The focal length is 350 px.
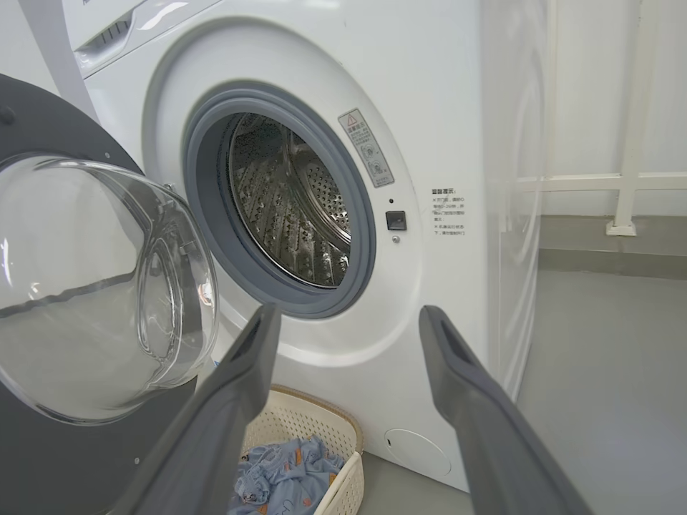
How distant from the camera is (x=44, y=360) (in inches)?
11.40

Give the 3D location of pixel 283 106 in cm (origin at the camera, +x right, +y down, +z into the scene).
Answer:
(-6.2, -15.7, 36.6)

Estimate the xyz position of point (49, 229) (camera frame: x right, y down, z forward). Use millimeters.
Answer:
(-262, -24, 305)

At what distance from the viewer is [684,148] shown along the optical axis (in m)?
0.856

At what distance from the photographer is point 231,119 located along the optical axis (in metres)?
0.476

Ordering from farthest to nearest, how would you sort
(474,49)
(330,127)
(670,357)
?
(670,357) > (330,127) > (474,49)

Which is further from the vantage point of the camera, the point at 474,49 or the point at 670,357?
the point at 670,357

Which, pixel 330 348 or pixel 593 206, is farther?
pixel 593 206

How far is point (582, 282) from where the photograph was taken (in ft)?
3.069

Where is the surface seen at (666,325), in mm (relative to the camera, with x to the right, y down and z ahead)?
(686, 144, 745)

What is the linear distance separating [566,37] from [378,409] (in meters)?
0.985

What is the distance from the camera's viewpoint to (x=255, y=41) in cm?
34.3

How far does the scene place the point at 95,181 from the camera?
0.344 m

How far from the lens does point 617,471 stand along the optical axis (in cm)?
51.4

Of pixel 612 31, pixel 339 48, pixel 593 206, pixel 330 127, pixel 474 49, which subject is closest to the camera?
pixel 474 49

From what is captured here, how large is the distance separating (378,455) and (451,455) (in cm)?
15.4

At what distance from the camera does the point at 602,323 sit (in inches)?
31.03

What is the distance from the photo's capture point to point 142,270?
1.221ft

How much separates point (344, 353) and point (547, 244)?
0.775 metres

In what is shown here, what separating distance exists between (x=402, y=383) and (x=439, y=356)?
0.396m

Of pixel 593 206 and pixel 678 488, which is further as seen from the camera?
pixel 593 206

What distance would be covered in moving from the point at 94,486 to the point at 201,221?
349 mm

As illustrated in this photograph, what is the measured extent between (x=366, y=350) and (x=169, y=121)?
405 millimetres
